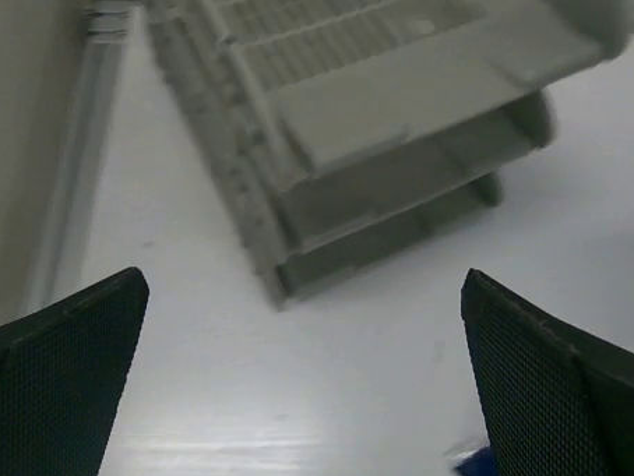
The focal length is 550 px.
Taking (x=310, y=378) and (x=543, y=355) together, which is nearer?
(x=543, y=355)

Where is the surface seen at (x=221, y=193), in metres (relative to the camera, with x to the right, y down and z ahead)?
(-0.090, -0.043, 0.519)

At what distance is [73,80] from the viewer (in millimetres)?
619

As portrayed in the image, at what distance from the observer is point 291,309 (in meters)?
0.488

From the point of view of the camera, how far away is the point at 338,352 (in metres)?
0.475

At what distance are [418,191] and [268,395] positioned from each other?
0.675 ft

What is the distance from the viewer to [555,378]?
86 mm

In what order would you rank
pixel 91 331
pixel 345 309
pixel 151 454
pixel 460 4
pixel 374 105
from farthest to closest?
pixel 345 309, pixel 151 454, pixel 460 4, pixel 374 105, pixel 91 331

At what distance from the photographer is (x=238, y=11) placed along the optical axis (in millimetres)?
359

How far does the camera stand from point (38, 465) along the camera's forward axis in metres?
0.097

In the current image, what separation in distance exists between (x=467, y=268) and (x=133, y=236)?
0.312 metres

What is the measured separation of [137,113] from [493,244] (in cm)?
38.5

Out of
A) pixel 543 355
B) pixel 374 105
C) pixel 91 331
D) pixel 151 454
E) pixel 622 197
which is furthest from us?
pixel 622 197

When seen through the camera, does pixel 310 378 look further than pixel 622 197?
No

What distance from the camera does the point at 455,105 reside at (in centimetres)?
31.9

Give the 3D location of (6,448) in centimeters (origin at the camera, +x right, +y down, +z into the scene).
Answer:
(-4.9, 3.3, 8.8)

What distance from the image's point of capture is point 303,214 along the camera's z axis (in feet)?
1.284

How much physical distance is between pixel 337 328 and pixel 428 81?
237 mm

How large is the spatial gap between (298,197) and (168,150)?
21.3 cm

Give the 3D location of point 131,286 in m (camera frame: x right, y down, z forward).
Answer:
(-0.047, 0.012, 0.139)

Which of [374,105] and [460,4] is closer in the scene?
[374,105]

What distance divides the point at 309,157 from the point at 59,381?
0.666 ft

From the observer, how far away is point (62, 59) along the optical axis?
1.981ft
